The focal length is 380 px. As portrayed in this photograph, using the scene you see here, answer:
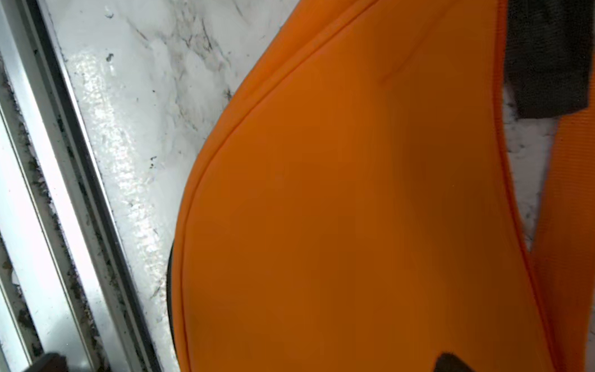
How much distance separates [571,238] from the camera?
7.80 inches

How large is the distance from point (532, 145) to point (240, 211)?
5.75 inches

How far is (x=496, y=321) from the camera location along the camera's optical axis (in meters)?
0.183

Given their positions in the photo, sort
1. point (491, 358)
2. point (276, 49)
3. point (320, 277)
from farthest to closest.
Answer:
point (491, 358) > point (320, 277) > point (276, 49)

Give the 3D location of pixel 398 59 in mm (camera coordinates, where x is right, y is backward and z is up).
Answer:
(38, -148, 46)

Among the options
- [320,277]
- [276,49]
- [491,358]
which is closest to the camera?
[276,49]

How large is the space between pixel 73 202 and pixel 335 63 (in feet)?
0.430

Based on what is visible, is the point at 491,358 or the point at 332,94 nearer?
the point at 332,94

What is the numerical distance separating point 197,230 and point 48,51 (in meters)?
0.103

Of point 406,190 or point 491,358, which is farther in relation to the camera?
point 491,358

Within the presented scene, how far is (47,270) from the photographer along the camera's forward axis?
169 millimetres

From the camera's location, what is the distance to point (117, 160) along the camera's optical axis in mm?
168

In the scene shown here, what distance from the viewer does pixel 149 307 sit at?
180mm

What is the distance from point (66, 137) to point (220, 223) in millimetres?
85

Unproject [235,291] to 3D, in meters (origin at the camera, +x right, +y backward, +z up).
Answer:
(-0.027, -0.157, -0.041)

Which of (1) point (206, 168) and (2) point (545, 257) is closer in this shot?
(1) point (206, 168)

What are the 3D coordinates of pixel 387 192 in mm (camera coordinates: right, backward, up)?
(36, -161, -2)

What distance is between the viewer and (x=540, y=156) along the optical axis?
0.198m

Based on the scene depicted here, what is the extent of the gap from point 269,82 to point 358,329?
4.14 inches

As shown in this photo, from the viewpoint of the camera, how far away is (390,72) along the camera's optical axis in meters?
0.149

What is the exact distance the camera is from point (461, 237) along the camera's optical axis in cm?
17.4

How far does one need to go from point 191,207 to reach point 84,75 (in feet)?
0.256

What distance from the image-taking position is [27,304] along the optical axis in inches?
6.71
